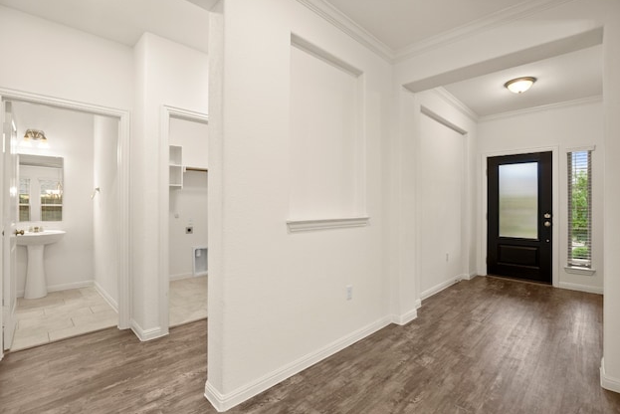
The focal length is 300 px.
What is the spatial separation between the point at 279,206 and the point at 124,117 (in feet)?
6.73

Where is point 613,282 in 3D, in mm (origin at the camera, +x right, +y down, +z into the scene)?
(2081, 515, 2083)

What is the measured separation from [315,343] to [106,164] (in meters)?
3.61

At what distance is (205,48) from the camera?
3.13 m

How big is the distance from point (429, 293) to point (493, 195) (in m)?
2.47

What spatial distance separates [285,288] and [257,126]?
44.8 inches

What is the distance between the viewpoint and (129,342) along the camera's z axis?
2.75 metres

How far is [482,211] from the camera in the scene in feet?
18.1

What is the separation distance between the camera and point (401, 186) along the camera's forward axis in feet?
10.6

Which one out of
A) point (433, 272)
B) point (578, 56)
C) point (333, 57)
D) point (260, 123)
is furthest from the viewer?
point (433, 272)

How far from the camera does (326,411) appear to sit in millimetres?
1829

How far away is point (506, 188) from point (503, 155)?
58 centimetres

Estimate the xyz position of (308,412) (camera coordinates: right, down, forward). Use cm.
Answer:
(-1, 123, 182)

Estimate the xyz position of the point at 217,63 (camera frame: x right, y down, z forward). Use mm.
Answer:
(-580, -902, 1913)

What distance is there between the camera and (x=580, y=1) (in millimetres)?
2239

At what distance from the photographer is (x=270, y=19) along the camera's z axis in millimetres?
2089

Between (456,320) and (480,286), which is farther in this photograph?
(480,286)

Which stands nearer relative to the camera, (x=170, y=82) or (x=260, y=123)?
(x=260, y=123)

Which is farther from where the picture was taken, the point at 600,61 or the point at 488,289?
the point at 488,289

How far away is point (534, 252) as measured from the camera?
197 inches

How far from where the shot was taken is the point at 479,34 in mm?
2683

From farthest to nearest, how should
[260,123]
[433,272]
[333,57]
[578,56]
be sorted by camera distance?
[433,272] → [578,56] → [333,57] → [260,123]

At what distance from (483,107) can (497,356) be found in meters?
3.99
